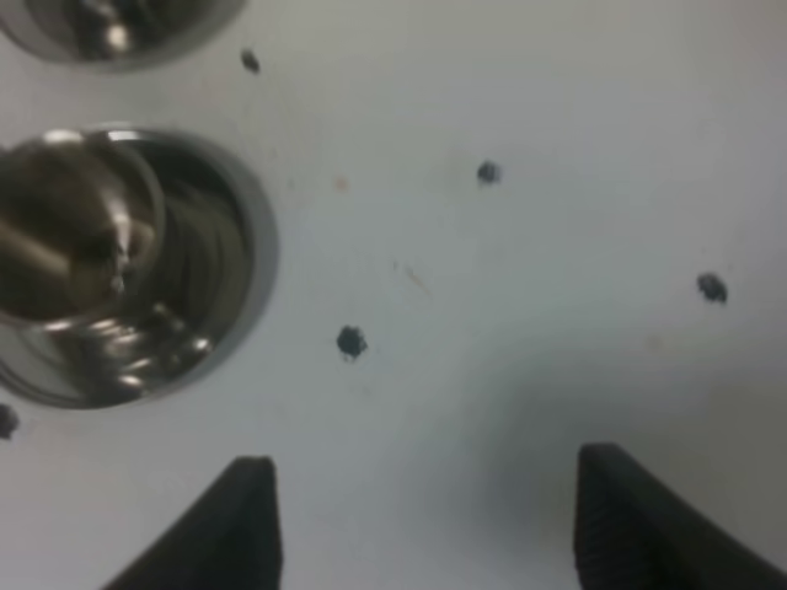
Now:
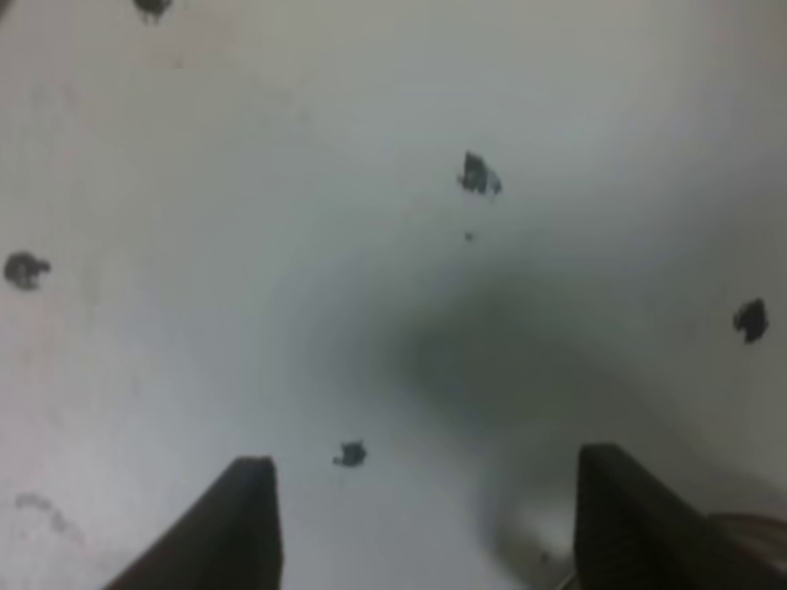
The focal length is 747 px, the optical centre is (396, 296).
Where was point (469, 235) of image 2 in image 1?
hidden
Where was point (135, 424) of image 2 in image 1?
out of view
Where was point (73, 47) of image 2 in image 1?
[288, 380]
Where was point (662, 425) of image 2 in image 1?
out of view
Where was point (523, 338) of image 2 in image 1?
out of view
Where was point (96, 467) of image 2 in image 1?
out of view
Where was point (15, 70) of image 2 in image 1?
[241, 395]
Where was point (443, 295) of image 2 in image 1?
out of view
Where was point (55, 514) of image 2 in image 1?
out of view
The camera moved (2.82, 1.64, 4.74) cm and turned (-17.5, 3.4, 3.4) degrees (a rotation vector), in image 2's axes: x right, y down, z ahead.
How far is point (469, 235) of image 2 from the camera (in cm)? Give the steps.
Match in image 1: hidden, so can't triangulate
Depth by eye ≈ 17.4 cm
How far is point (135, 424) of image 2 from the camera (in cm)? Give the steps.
Match in image 1: out of view, so can't triangulate
Depth by eye ≈ 17.8 cm
